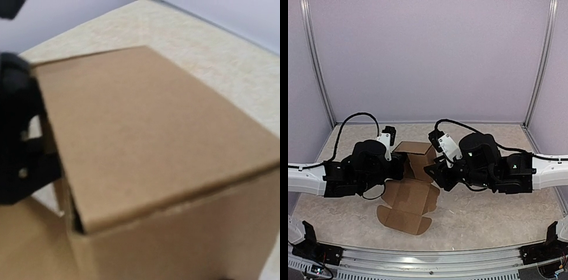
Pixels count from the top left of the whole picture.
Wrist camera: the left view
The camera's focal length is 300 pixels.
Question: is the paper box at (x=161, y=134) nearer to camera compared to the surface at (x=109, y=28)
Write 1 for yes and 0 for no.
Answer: 1

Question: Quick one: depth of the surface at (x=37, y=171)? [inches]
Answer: 5.7 inches

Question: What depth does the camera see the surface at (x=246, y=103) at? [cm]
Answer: 47.3 centimeters

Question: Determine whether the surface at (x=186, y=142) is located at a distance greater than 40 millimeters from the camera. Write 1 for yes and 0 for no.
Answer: 1

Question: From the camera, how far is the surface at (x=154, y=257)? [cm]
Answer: 6.5 centimeters

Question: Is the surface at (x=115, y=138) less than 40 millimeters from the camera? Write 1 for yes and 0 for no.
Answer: 0

